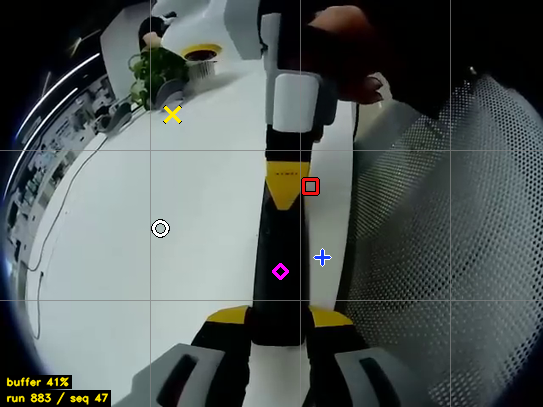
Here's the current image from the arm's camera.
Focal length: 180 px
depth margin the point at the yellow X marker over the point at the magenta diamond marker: 220 millimetres
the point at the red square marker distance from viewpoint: 185 millimetres
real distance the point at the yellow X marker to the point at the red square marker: 414 millimetres
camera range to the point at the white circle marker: 163 millimetres
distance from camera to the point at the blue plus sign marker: 145 millimetres
